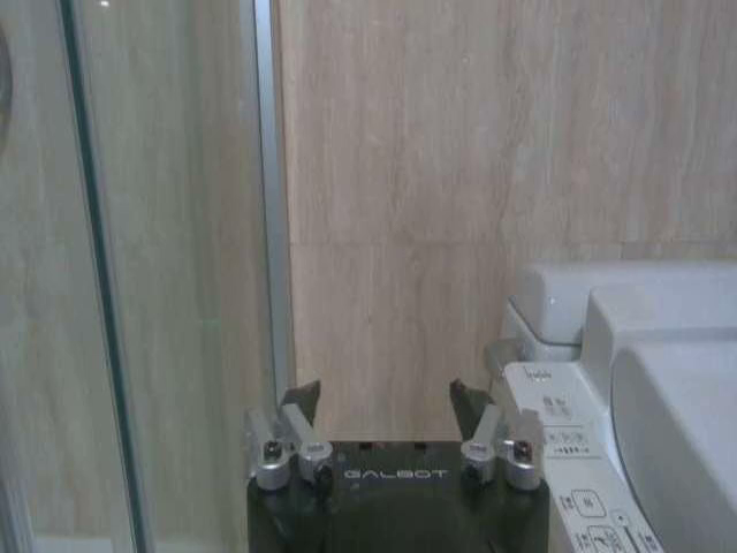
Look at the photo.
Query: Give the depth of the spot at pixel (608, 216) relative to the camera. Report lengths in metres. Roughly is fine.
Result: 0.62 m
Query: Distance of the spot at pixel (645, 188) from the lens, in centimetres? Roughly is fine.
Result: 61 cm
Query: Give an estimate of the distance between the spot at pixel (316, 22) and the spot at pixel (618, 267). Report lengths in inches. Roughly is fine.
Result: 21 in
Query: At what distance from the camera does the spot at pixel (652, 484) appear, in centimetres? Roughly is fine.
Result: 34 cm
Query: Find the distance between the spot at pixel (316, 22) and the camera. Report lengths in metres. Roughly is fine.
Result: 0.61 m
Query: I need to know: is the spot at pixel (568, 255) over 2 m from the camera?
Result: no
